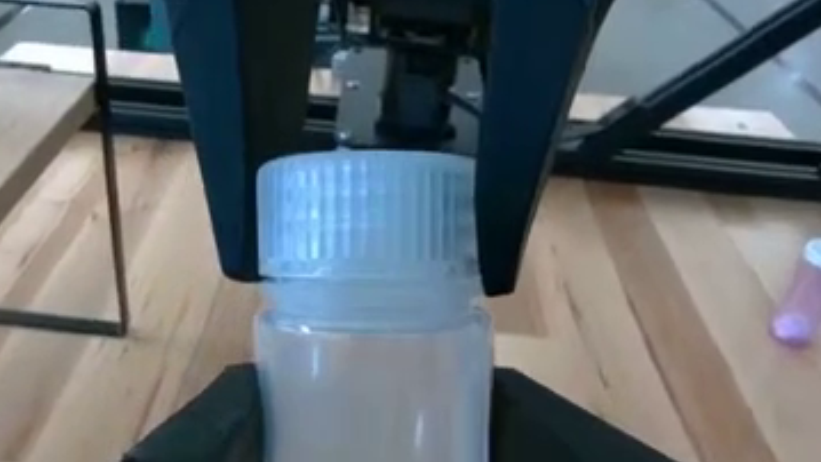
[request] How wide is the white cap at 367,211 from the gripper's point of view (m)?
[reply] Approx. 0.016 m.
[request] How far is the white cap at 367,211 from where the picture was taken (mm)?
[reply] Approx. 94 mm.
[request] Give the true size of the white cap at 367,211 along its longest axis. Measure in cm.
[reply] Approx. 2.8 cm.
